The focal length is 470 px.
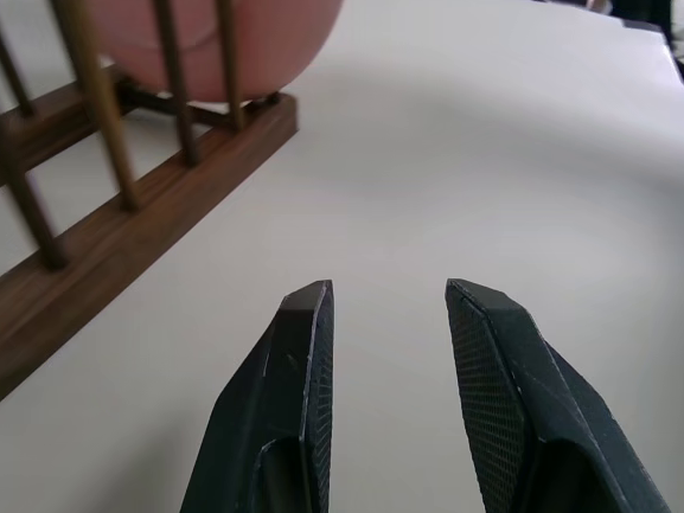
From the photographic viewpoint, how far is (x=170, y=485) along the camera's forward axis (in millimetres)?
124

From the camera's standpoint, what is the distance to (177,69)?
18.4 centimetres

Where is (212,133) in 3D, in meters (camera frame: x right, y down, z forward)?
(-0.065, -0.062, 0.236)

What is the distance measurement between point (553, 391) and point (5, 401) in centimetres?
15.5

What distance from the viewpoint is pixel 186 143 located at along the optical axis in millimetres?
206

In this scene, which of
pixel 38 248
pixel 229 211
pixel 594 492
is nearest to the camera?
pixel 594 492

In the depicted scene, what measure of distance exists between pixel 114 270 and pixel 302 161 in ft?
0.384

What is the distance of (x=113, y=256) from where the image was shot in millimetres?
171

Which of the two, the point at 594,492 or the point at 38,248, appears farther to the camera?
the point at 38,248

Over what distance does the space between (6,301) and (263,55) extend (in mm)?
151

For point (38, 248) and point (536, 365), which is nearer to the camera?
point (536, 365)

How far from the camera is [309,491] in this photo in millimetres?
61

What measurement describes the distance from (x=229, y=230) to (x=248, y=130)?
63mm

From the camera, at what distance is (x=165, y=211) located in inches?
7.61

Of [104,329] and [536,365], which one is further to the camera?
[104,329]

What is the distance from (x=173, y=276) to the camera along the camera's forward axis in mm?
184

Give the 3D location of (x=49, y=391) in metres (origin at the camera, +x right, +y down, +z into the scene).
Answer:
(-0.090, 0.042, 0.144)

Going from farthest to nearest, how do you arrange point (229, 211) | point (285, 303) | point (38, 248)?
point (229, 211) > point (38, 248) > point (285, 303)

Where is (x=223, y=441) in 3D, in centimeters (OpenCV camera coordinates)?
(-1.5, 2.4, 6.0)

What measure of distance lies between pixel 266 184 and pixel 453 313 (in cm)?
16.2

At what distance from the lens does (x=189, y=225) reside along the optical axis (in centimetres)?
20.6

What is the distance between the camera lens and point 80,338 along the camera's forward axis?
6.30 inches
